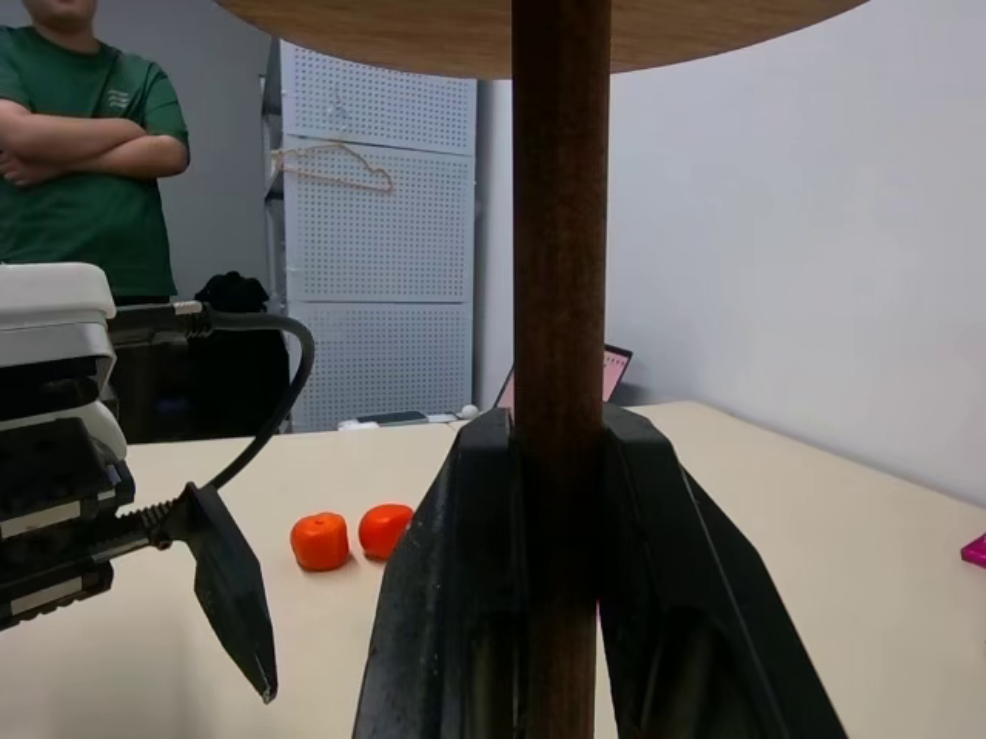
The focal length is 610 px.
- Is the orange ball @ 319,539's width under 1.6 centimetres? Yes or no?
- No
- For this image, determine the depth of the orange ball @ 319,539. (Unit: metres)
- 0.405 metres
